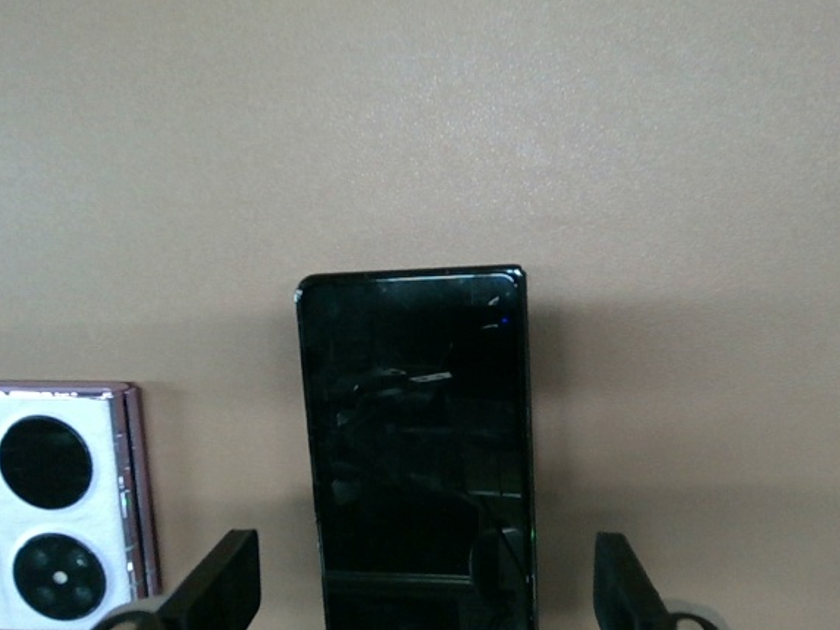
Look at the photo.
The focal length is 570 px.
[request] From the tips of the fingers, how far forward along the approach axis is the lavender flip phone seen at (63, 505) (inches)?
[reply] 0.8
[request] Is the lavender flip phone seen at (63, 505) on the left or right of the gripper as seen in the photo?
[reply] left
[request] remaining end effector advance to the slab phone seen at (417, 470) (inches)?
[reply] 0.5
